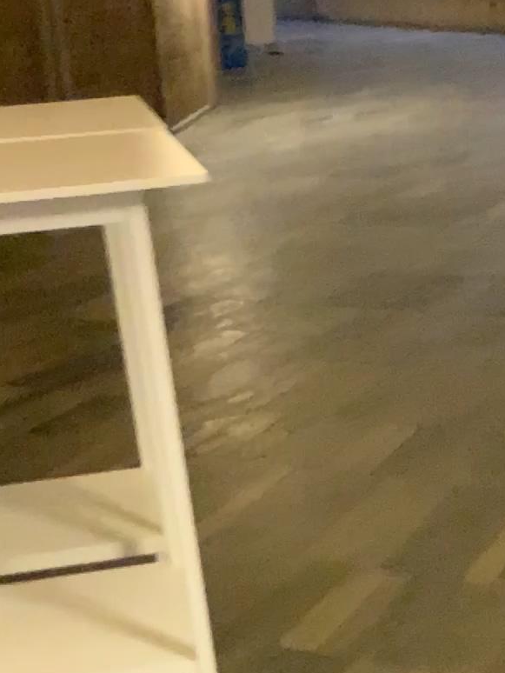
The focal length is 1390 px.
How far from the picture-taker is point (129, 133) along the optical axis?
2532 mm

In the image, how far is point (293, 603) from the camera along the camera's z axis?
11.0ft

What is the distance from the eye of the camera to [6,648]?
2.62 metres

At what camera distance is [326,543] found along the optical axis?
3.65 meters

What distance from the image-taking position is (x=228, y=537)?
3.74 m

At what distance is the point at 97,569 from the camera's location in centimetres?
294
